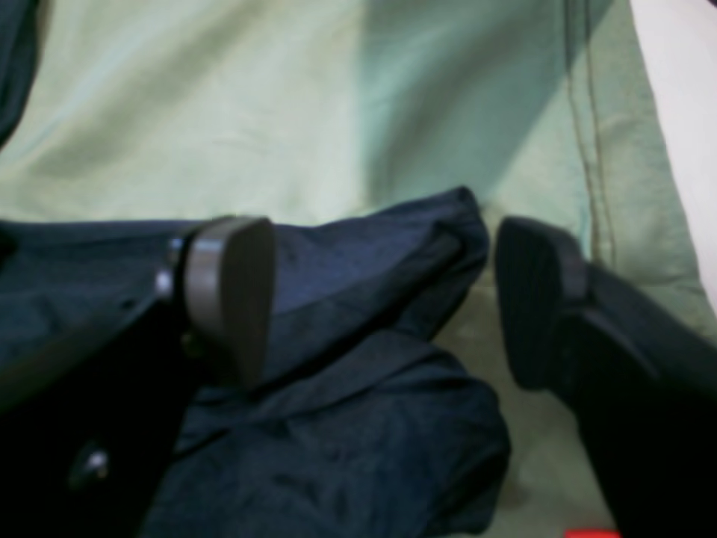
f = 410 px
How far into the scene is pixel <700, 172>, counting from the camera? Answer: 227 mm
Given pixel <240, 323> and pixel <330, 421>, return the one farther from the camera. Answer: pixel <330, 421>
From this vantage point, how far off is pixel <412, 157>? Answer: 236 mm
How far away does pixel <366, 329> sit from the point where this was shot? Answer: 197 mm
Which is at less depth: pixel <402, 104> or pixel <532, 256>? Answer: pixel <532, 256>
